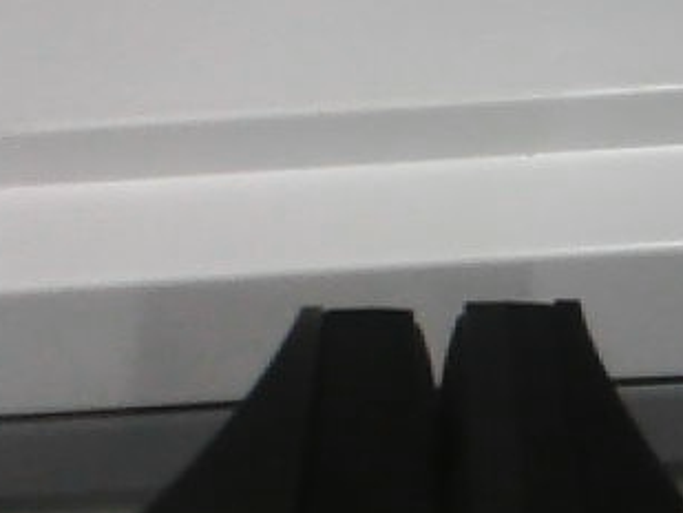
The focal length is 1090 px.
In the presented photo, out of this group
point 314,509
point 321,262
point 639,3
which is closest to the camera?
point 314,509

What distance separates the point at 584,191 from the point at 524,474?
77mm

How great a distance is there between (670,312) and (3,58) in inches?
4.87

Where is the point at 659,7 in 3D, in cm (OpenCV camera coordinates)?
(5.6, -4.4, 18.6)

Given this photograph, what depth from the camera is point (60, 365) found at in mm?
170

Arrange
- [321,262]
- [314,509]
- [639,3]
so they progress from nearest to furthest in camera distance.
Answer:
[314,509] → [321,262] → [639,3]

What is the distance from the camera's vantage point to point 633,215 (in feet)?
0.52

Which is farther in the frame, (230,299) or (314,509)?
(230,299)

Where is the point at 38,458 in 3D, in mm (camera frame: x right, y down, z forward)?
(-48, 31, 185)

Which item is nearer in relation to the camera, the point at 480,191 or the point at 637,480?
the point at 637,480

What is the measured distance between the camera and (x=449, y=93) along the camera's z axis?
17.2 cm

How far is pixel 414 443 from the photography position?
0.10 meters

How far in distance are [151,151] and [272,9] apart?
0.04 meters

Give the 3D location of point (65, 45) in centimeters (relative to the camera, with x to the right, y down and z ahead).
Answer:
(-5.0, -3.8, 20.0)

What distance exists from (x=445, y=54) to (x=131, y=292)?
6.5 cm

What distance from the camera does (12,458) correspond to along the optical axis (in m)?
0.19

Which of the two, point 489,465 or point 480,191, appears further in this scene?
point 480,191

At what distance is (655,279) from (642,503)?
0.07 metres

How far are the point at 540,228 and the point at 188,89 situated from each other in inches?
2.53

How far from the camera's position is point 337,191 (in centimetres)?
17.1

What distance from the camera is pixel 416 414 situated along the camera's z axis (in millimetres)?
103

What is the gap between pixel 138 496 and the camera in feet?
0.64

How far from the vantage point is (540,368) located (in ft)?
0.37
